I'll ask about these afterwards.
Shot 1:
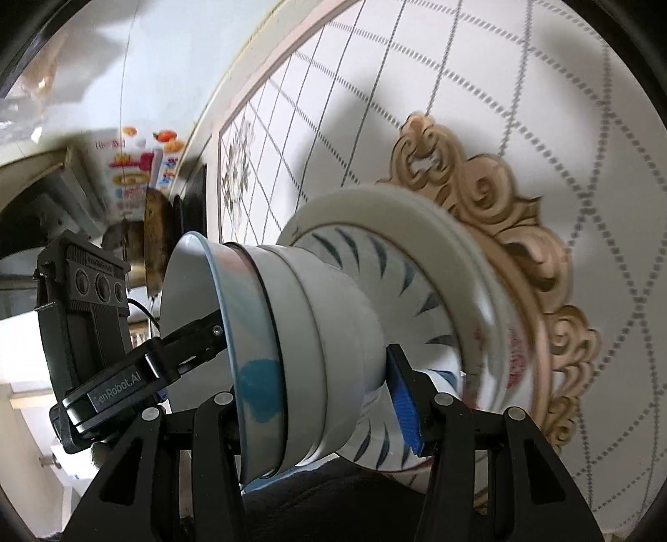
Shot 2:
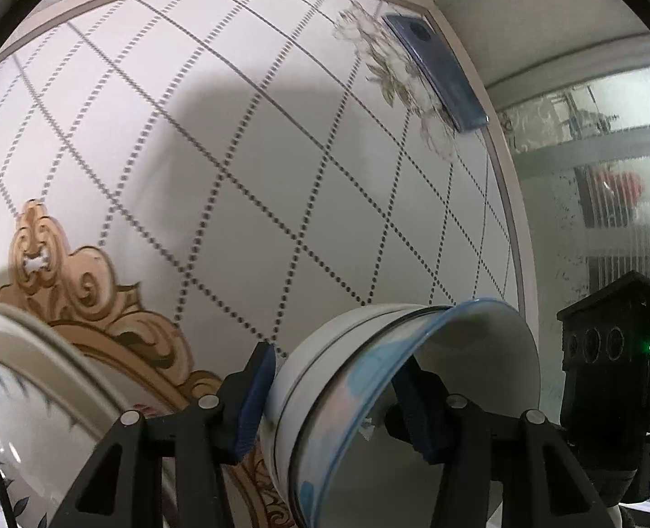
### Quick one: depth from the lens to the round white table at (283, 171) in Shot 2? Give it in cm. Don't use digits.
Sixteen centimetres.

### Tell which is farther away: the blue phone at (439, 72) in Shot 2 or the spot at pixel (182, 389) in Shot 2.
The blue phone at (439, 72) in Shot 2.

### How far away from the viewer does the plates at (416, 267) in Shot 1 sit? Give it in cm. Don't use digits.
Twelve centimetres.

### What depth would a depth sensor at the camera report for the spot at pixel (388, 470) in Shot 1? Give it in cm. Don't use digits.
Fourteen centimetres.

